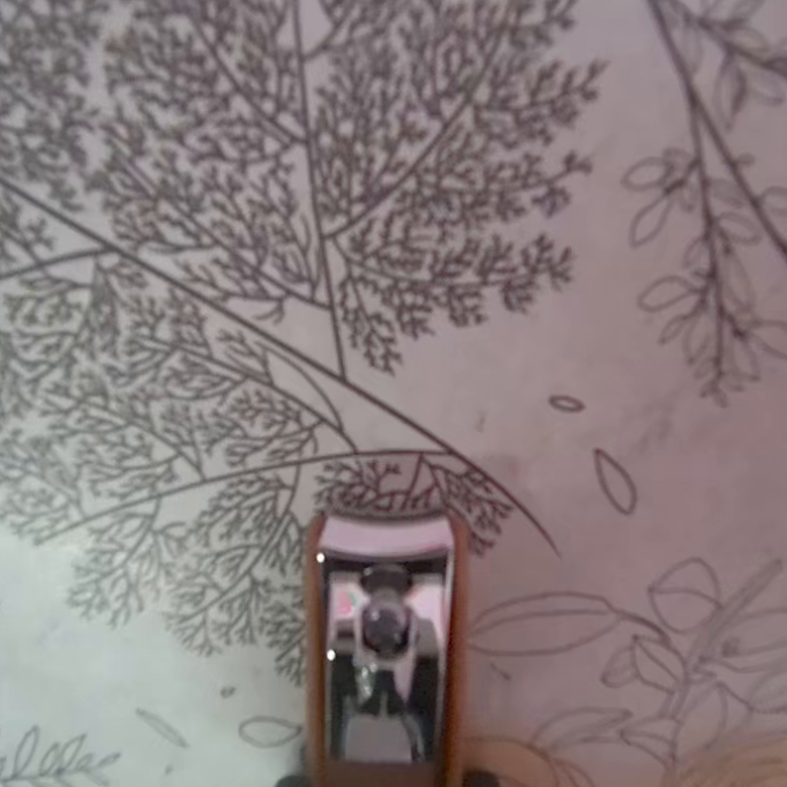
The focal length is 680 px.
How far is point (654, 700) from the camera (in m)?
0.093
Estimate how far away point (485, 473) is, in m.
0.084
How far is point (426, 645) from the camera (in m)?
0.079
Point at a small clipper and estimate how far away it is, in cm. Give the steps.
Location: (383, 566)
Edges: (312, 781), (459, 781)
Span in the image = 459 - 312 = 147 px
Real span ≈ 1.8 cm
Depth = focal length · real span / span in the image = 680 · 1.8 / 147 = 8.3 cm
